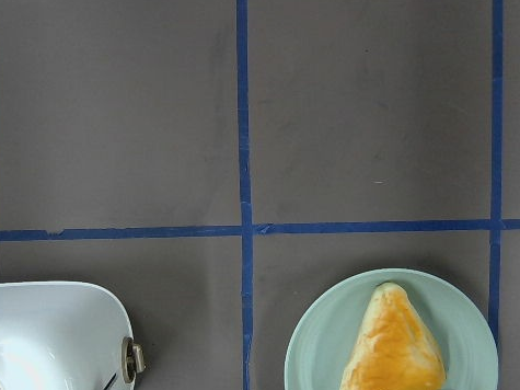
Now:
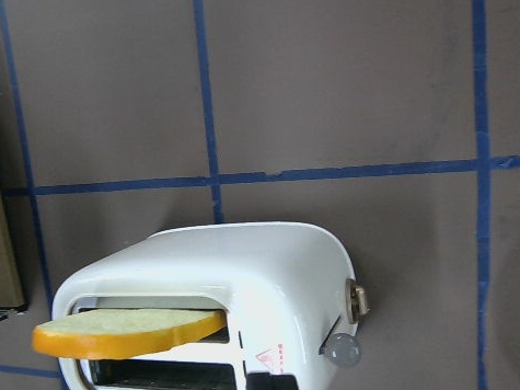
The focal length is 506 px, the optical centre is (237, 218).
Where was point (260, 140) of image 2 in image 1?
[41, 197]
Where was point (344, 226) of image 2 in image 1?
[124, 285]
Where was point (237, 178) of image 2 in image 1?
[14, 234]
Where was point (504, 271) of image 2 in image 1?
[264, 324]
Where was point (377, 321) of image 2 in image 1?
[153, 378]
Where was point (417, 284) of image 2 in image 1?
[192, 339]
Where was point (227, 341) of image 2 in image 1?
out of view
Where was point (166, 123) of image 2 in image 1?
out of view
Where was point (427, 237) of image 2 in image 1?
[200, 295]
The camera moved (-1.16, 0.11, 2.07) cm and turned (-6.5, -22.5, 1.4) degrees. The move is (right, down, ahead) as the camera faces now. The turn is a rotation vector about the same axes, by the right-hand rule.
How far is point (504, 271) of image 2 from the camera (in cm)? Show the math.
In image 1: (264, 324)
Lens distortion: small
Corrected for the turn = (264, 324) rotated by (6.5, 22.5, -1.4) degrees = (479, 269)
Disparity in x = 479 − 504 = -25 px
Pixels from centre = 479 − 237 = 242 px
Depth = (focal length × move right − pixels from centre × move ahead) ÷ disparity = (506 × (-1.16) − 242 × 2.07) ÷ (-25) = (-586.96 − 500.94) ÷ (-25) = -1087.9 ÷ (-25) = 43.5 cm
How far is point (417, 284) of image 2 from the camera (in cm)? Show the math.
In image 1: (192, 339)
Lens distortion: small
Corrected for the turn = (192, 339) rotated by (6.5, 22.5, -1.4) degrees = (397, 282)
Disparity in x = 397 − 417 = -20 px
Pixels from centre = 397 − 237 = 160 px
Depth = (focal length × move right − pixels from centre × move ahead) ÷ disparity = (506 × (-1.16) − 160 × 2.07) ÷ (-20) = (-586.96 − 331.2) ÷ (-20) = -918.16 ÷ (-20) = 45.9 cm
